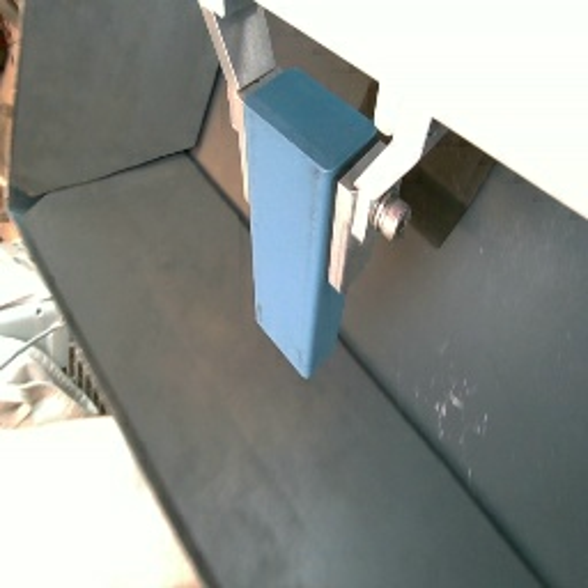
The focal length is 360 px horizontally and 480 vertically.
The actual distance between the spot at [191, 226] and the spot at [187, 288] is close to 2.5 inches.
When the spot at [53, 79] and the spot at [315, 145] are compared by camera distance, the farther is the spot at [53, 79].
The actual distance between the spot at [88, 132] and the spot at [53, 79] is close to 2.0 inches.
The 3D distance between the spot at [106, 387] and the spot at [127, 462] comes to 2.5 inches.
In this image, the depth of the spot at [127, 462] is roughly 14.5 inches.
From the look of it, the spot at [88, 132] is 17.2 inches from the camera.
The range from the camera to the spot at [106, 387] is 14.9 inches.
